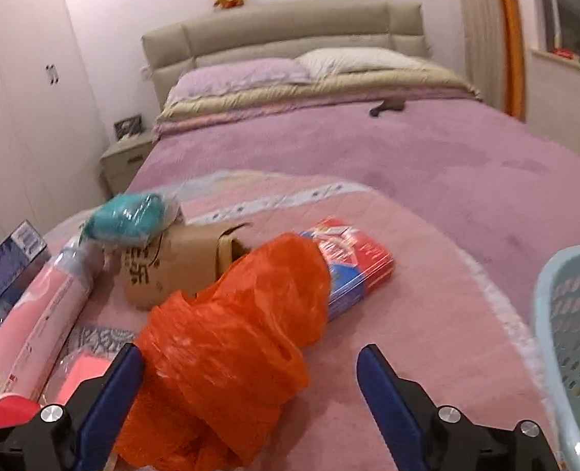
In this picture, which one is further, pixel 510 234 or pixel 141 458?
pixel 510 234

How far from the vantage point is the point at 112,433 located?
64mm

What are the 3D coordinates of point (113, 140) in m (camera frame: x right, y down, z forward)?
(-1.287, -0.751, 2.035)

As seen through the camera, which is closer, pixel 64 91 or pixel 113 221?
pixel 113 221

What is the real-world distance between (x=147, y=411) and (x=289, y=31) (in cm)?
209.0

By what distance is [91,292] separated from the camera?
0.22m

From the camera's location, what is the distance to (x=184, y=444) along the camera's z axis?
9.0cm

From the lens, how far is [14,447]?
1.57 inches

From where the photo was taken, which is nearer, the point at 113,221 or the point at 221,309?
the point at 221,309

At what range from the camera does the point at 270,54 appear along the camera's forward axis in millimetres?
1702

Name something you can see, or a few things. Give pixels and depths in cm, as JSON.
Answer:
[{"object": "crumpled orange plastic bag", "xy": [234, 346], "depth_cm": 9.5}, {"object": "purple cover", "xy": [433, 152], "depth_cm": 83.6}, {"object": "red-and-blue packet", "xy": [350, 265], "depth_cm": 18.1}]

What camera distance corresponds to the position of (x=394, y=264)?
202 mm

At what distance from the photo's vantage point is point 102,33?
1.59 m

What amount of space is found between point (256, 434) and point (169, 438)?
3.2 centimetres

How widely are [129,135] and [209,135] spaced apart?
115.9 centimetres

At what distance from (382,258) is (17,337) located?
9.21 inches

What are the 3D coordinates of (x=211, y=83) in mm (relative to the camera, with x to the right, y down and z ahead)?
(-363, -760, 1408)

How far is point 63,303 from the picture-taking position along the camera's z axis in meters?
0.18
